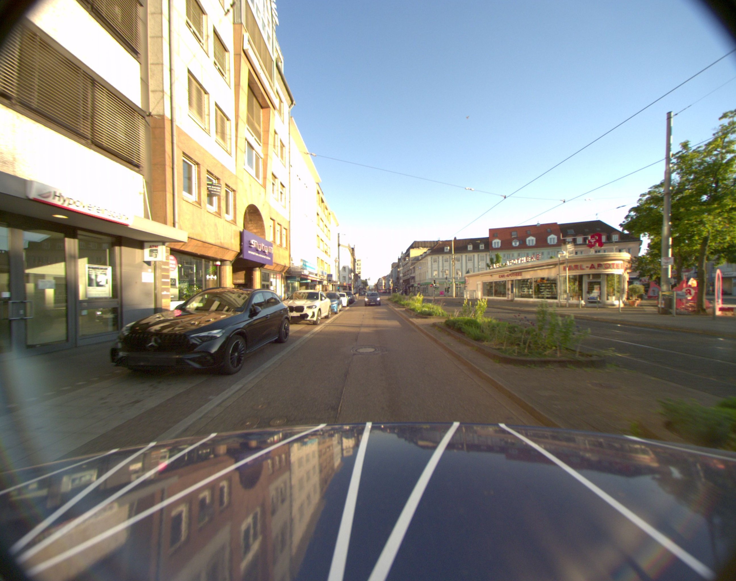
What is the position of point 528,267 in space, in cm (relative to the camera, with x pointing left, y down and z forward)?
(-1580, -253, 2573)

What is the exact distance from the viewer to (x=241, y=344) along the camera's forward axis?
206 inches

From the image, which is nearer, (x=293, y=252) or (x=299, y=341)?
(x=299, y=341)

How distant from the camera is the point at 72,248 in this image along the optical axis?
6361 millimetres

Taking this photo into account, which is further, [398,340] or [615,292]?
[615,292]

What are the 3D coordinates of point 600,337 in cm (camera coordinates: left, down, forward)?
(-764, 146, 853)

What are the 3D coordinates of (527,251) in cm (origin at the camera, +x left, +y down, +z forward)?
(-3711, -974, 6067)

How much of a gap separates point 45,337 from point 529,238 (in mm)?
72961

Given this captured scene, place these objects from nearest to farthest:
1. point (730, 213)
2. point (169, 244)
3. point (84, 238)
point (84, 238), point (169, 244), point (730, 213)

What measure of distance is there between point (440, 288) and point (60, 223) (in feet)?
225

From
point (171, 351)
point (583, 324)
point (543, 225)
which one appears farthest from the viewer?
point (543, 225)

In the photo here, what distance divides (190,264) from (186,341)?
11492 millimetres

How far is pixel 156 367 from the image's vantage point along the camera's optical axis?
13.1ft

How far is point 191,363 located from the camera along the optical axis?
4.06 m

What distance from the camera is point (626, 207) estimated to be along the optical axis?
1521 cm

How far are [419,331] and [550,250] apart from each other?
209 ft

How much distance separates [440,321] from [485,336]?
5114 mm

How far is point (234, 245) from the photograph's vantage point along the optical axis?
42.7 feet

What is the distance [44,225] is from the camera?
564 cm

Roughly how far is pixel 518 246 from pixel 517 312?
5152cm

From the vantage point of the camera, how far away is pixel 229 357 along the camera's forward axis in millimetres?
4758

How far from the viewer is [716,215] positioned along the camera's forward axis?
13.7 m

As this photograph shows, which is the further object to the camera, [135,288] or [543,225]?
[543,225]
